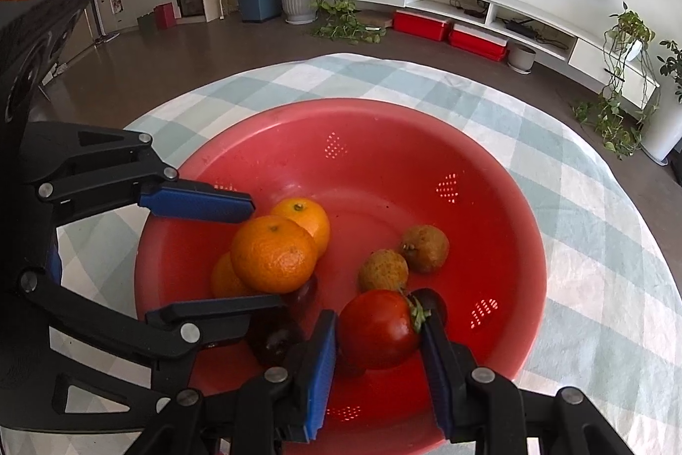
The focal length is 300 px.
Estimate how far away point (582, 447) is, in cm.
4.6
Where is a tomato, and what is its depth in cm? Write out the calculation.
Position in the image: (377, 334)
Edges: (372, 290), (382, 369)
Size in the image = √((382 − 372)² + (369 − 290)²) = 80 px
True size ≈ 3.1 cm
Depth = focal length × true size ÷ size in the image = 300 × 3.1 ÷ 80 = 11.6 cm
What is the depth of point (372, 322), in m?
0.108
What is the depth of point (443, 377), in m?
0.081
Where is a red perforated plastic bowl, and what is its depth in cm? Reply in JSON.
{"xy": [386, 169], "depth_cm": 19.7}
